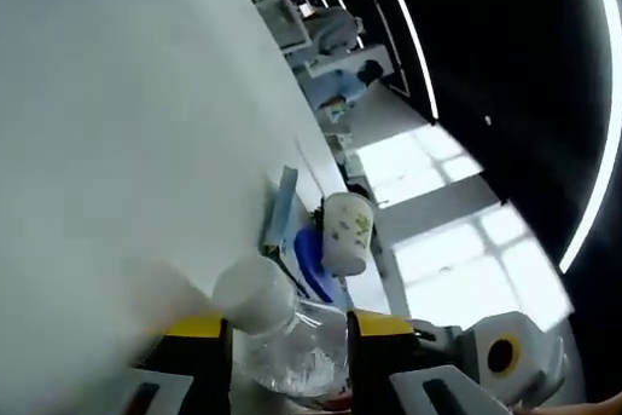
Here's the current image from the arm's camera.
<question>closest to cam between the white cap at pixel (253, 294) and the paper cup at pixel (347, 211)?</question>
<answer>The white cap.</answer>
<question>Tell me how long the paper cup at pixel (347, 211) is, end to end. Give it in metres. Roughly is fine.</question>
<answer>0.10 m.</answer>
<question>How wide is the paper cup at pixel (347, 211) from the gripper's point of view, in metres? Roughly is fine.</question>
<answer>0.05 m.</answer>
